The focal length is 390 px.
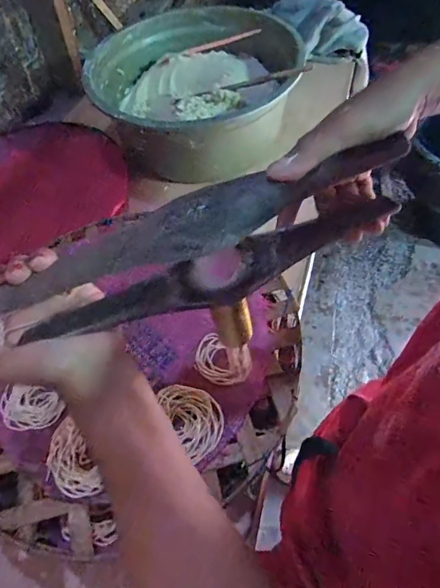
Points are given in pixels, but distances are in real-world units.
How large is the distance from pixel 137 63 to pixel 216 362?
752 mm

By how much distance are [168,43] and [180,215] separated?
77.8 centimetres

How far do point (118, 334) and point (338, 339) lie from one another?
1.39 m

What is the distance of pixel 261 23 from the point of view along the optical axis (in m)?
0.76

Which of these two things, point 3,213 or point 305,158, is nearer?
point 305,158

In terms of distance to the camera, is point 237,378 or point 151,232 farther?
point 237,378

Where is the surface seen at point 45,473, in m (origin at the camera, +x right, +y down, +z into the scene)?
(-0.164, 0.165, 0.377)

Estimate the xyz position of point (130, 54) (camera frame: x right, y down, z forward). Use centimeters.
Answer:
(-20.2, -54.4, 82.2)

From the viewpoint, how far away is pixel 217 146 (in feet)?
2.25

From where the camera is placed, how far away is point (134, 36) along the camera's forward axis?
2.644 ft

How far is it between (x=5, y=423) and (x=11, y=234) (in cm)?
40.5

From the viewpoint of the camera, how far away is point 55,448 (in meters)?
0.39

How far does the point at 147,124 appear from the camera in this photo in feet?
2.00

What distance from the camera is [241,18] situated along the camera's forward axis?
30.07 inches

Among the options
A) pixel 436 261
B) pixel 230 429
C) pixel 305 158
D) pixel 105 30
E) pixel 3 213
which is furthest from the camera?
pixel 436 261

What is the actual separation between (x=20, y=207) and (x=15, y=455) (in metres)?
0.51

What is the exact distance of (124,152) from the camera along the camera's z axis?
803 millimetres

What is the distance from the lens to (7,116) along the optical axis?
100.5 centimetres

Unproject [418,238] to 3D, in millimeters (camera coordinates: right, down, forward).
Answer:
(886, -262, 1748)

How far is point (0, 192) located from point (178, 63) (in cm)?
44.8

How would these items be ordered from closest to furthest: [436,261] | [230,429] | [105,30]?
[230,429], [105,30], [436,261]

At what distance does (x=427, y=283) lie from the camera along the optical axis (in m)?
1.70

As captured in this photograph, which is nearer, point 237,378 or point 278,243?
point 278,243
